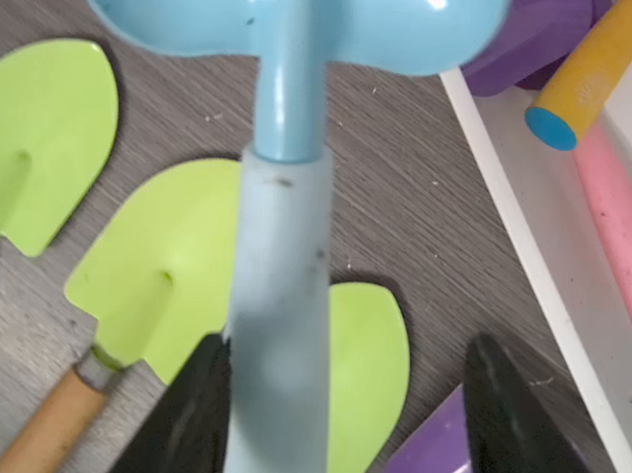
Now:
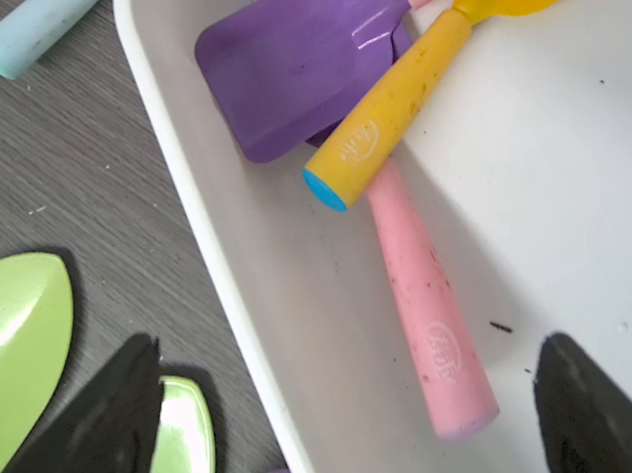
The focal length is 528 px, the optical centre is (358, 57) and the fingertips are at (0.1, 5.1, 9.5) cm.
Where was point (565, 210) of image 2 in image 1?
out of view
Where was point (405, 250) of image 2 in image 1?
[617, 188]
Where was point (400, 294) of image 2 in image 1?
[611, 226]
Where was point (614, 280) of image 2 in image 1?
out of view
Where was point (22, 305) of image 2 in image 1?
[206, 208]
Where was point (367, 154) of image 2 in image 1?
[599, 99]
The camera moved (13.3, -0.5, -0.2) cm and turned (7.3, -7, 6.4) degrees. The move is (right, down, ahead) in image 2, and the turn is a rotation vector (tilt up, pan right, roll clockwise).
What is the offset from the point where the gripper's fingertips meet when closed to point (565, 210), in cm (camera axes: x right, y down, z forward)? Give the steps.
Same point in image 1: out of view, so can't triangulate
Depth by eye ≈ 23.8 cm
Right of the camera ≈ 9.4 cm
Down from the camera ≈ 6.5 cm
From the fingertips = (right, down, depth) - fingertips = (9.4, 6.5, 23.8) - (0.1, 5.1, 9.5) = (9.3, 1.4, 14.3) cm
Would closing now pinch that exact spot? no
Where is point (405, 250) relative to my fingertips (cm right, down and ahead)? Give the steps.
Same point in image 1: (617, 188)
Lens distortion: small
Without the rotation = (617, 188) rotated by (-7.3, 7, -6.4) degrees = (734, 237)
Shift in x = 734 - 405 = 329 px
Pixels from centre = 734 - 358 = 376 px
Depth = (focal length * move right - pixels from centre * move ahead) / shift = (528 * 13.3 - 376 * (-0.2)) / 329 = (7022.4 - (-75.2)) / 329 = 7097.6 / 329 = 21.6 cm
Right of the camera ≈ 2.0 cm
Down from the camera ≈ 7.4 cm
From the fingertips = (right, down, depth) - fingertips = (2.0, 7.4, 21.6) - (0.1, 5.1, 9.5) = (1.9, 2.3, 12.1) cm
Would closing now pinch that exact spot? no
